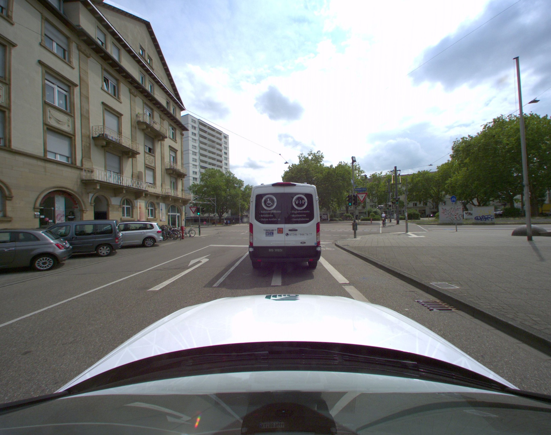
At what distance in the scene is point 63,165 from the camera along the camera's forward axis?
45.6 feet

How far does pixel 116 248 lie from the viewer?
1030cm

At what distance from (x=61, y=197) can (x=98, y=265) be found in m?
10.1

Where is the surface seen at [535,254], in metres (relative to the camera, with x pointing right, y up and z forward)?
(7.52, -1.12, 6.06)

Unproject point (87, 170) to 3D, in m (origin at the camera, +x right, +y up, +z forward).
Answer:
(-14.32, 3.36, 15.39)

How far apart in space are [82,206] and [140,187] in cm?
630

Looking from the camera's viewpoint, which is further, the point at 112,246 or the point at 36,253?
the point at 112,246

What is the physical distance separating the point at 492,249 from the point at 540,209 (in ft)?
198

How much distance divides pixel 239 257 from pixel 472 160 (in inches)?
2218

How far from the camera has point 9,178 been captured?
11.1 metres

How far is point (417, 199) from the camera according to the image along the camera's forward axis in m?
77.0

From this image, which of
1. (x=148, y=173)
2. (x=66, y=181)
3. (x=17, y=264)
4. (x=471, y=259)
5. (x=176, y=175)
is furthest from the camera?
(x=176, y=175)

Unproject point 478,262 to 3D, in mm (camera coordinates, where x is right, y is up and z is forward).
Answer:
(5388, -1245, 5576)

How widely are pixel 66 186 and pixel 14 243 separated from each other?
30.7 ft

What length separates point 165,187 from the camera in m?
26.0

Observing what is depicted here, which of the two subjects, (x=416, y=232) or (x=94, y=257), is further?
(x=416, y=232)

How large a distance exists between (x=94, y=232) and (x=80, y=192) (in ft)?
26.5

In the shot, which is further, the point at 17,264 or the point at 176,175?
the point at 176,175

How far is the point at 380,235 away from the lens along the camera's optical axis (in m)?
15.7

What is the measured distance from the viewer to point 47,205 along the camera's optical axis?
625 inches

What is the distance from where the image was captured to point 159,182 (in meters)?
25.0

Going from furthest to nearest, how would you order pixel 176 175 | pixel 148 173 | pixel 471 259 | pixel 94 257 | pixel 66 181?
1. pixel 176 175
2. pixel 148 173
3. pixel 66 181
4. pixel 94 257
5. pixel 471 259

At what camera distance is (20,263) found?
709 centimetres
